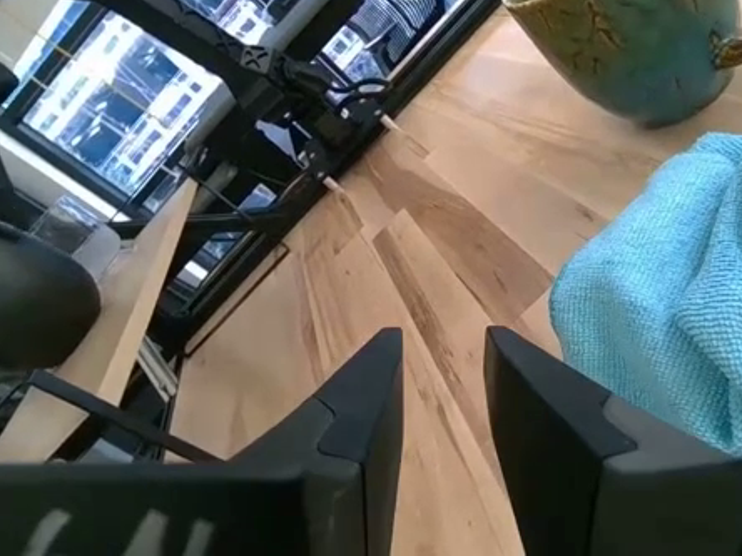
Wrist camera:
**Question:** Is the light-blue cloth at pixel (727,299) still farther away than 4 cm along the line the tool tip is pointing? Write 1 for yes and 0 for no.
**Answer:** 1

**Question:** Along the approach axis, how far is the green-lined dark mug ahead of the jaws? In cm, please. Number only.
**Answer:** 18.4

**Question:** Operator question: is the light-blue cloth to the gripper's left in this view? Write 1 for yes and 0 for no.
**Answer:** 0

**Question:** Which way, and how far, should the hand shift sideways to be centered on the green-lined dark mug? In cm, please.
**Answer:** right 9.8

